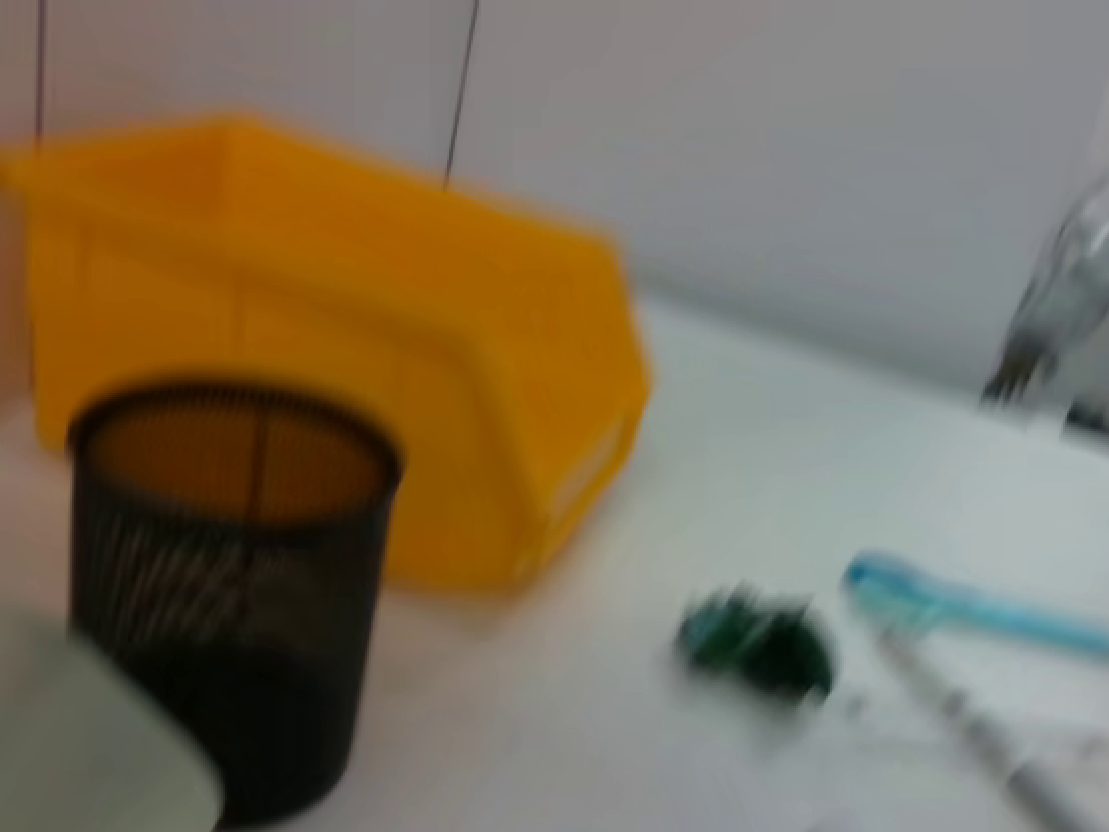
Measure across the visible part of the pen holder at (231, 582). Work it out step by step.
Actual span: about 7.6 cm
Edges: (70, 578), (370, 632)
Apparent span = sqrt((370 - 70)^2 + (632 - 578)^2) = 305 px
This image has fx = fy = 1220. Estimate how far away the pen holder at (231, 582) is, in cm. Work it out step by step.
Distance = focal length * actual span / apparent span = 1220 * 7.6 / 305 = 30.4 cm
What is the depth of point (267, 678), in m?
0.31
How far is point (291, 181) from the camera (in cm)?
53.2
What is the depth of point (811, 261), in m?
0.83
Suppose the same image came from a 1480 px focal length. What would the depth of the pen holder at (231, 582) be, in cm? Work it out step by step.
Distance = focal length * actual span / apparent span = 1480 * 7.6 / 305 = 36.9 cm
